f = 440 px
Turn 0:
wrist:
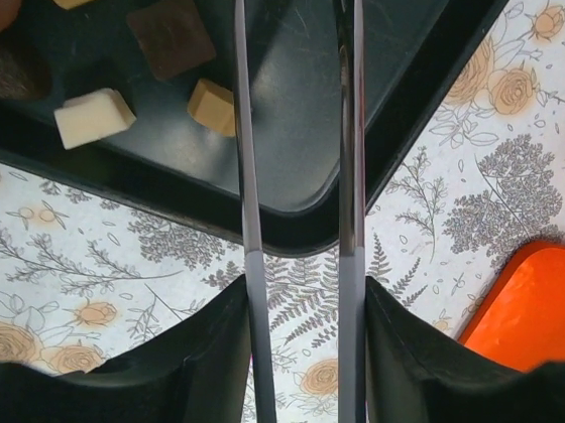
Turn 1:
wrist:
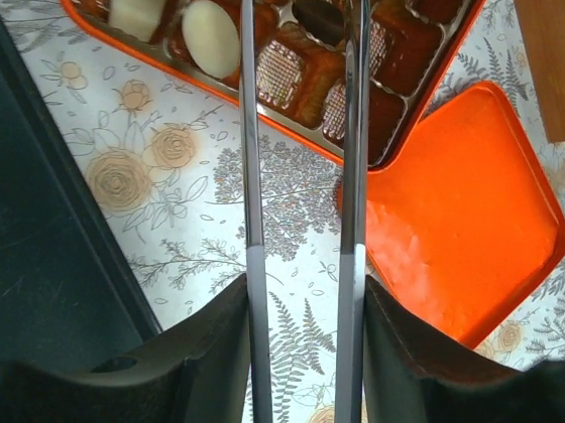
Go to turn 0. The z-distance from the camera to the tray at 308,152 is 237 mm.
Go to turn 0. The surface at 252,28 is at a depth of 203 mm.
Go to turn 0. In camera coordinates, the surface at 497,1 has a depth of 195 mm.
